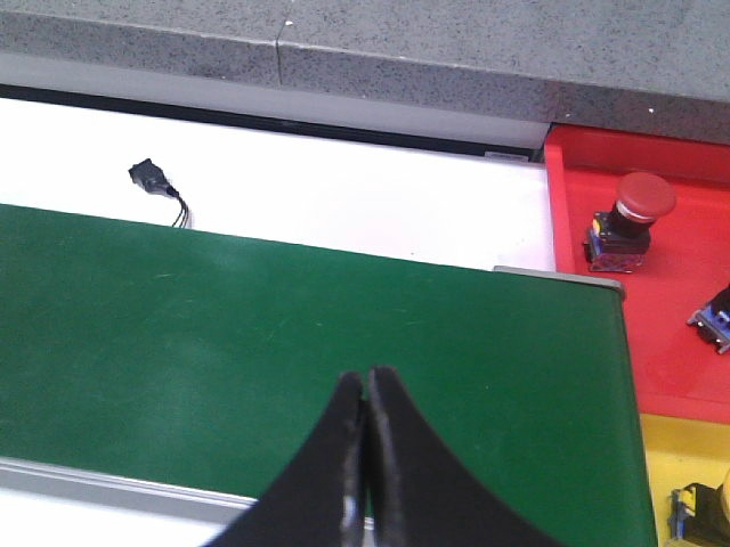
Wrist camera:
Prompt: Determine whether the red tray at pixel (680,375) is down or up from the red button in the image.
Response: down

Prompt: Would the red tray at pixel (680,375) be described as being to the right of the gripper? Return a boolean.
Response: True

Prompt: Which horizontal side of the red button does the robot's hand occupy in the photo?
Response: left

